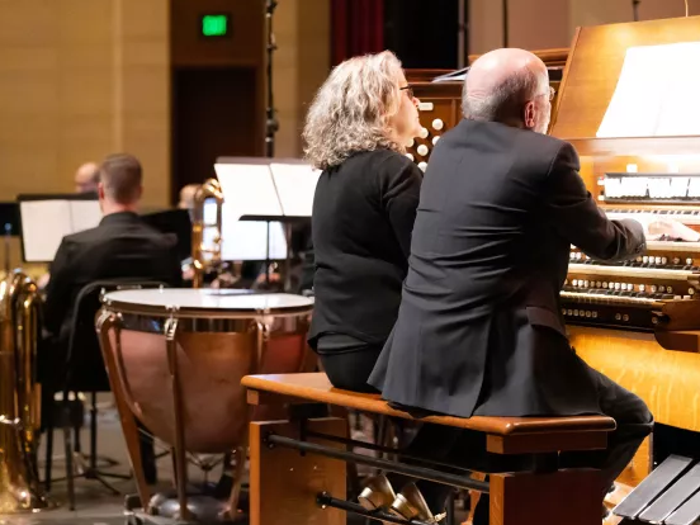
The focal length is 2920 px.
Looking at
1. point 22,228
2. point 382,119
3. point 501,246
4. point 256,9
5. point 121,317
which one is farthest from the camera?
point 256,9

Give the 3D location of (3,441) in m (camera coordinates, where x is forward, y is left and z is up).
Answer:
(12.10, 1.44, -0.74)

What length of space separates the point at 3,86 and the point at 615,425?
2090 centimetres

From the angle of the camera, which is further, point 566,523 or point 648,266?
point 648,266

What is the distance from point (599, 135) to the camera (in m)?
9.19

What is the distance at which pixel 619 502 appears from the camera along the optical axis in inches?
351

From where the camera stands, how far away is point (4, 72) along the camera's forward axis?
27.2 metres

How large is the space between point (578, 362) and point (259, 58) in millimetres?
19869

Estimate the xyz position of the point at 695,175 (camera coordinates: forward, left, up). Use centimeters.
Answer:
(863, -102, 26)

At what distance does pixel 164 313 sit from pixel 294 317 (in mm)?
496

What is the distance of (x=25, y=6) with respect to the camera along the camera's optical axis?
88.5 ft

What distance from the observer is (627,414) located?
7305mm

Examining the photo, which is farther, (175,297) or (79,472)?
(79,472)

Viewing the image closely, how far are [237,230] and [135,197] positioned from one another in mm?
812

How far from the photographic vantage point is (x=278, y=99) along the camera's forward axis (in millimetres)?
25724

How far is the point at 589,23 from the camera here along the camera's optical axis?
51.3 feet

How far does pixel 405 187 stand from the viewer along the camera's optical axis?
7.92 m

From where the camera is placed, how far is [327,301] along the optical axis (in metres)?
8.10

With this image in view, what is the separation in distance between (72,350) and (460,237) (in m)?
5.65

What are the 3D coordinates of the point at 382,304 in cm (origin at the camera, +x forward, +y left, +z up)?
(794, -9, -12)

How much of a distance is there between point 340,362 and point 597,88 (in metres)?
2.07

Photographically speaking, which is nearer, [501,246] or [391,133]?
[501,246]

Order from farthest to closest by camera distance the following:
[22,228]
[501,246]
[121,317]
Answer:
[22,228]
[121,317]
[501,246]
